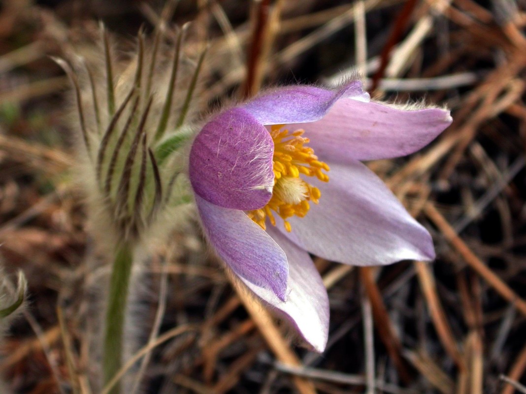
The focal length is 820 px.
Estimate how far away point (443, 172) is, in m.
0.204
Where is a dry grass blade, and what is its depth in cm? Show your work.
Pixel: (385, 323)
Edge pixels: (363, 267), (407, 382)
Apparent span = √((407 − 363)² + (382 − 267)²) = 123 px
Physical span ≈ 2.7 cm
Depth = focal length × physical span ÷ apparent span = 820 × 2.7 ÷ 123 = 18.0 cm
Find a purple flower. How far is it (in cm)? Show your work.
Pixel: (307, 191)
Edge pixels: (233, 270), (389, 106)
Apparent span = √((389 − 233)² + (270 − 106)²) = 226 px
Physical span ≈ 3.8 cm
Depth = focal length × physical span ÷ apparent span = 820 × 3.8 ÷ 226 = 13.8 cm
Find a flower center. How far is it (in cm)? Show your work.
Pixel: (290, 178)
Edge pixels: (285, 227), (301, 130)
Apparent span = √((301 − 285)² + (227 − 130)²) = 98 px
Physical span ≈ 1.7 cm
Depth = focal length × physical span ÷ apparent span = 820 × 1.7 ÷ 98 = 14.2 cm
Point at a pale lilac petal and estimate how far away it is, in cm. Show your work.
Pixel: (360, 222)
Edge pixels: (278, 223), (431, 244)
Apparent span = √((431 − 278)² + (244 − 223)²) = 154 px
Physical span ≈ 2.7 cm
Depth = focal length × physical span ÷ apparent span = 820 × 2.7 ÷ 154 = 14.4 cm
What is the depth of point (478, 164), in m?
0.202
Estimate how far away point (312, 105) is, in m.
0.129
